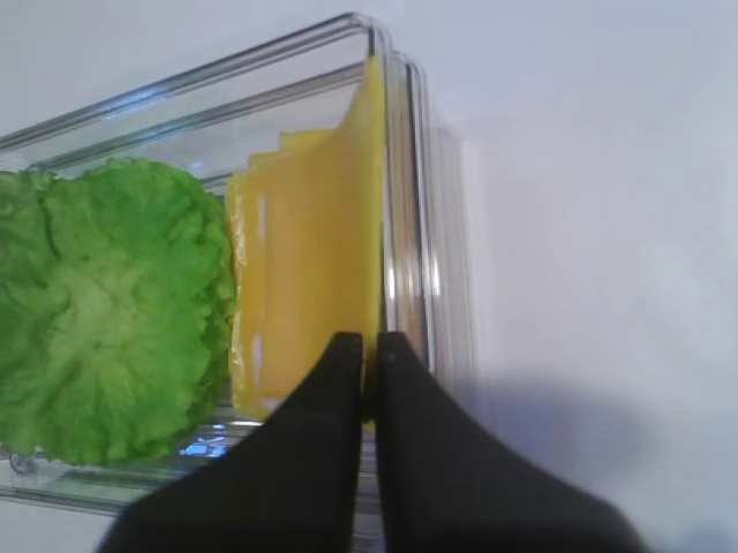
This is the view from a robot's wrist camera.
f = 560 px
[request] Estimate how far from the lens the cheese slice near (328, 248) is. (in mm)
If something is missing from the image, reply 'N/A'.
[reply] 172 millimetres
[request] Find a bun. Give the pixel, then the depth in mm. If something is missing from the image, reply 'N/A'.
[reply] N/A
